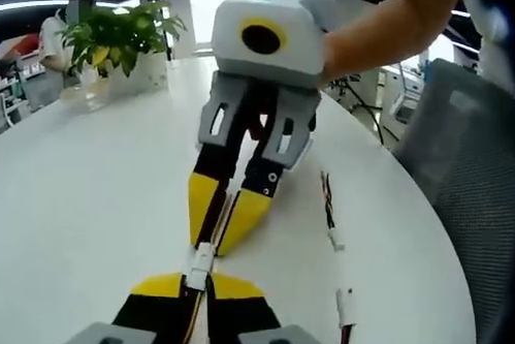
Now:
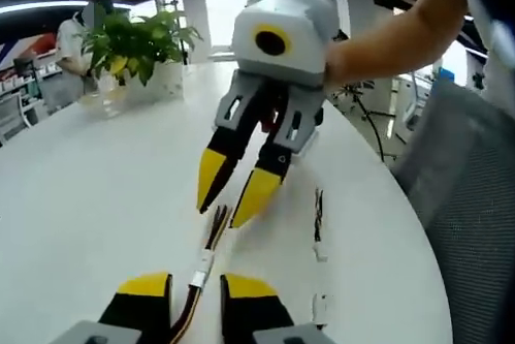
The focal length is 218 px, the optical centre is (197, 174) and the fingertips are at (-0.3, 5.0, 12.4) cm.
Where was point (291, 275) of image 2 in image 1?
[301, 269]
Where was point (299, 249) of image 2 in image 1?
[309, 239]
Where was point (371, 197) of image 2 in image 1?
[379, 182]
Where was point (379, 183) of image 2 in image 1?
[384, 169]
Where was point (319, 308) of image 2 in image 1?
[346, 305]
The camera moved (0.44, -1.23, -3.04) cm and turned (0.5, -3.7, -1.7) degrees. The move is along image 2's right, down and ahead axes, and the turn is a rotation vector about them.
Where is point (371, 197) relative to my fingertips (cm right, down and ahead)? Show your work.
In image 1: (379, 182)
Lens distortion: too large to triangulate
Depth by eye ≈ 19.6 cm
Right of the camera ≈ 20.5 cm
Down from the camera ≈ 2.8 cm
From the fingertips = (right, down, depth) - fingertips = (20.5, 2.8, 19.6) - (-0.3, 5.0, 12.4) = (20.8, -2.2, 7.2) cm
Would closing now pinch that exact spot? no
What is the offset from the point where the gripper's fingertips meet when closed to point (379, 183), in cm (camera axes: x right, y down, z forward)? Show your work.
In image 1: (384, 169)
Lens distortion: too large to triangulate
Depth by eye ≈ 21.2 cm
Right of the camera ≈ 23.8 cm
Down from the camera ≈ 1.2 cm
From the fingertips = (right, down, depth) - fingertips = (23.8, 1.2, 21.2) - (-0.3, 5.0, 12.4) = (24.1, -3.8, 8.8) cm
Would closing now pinch that exact spot? no
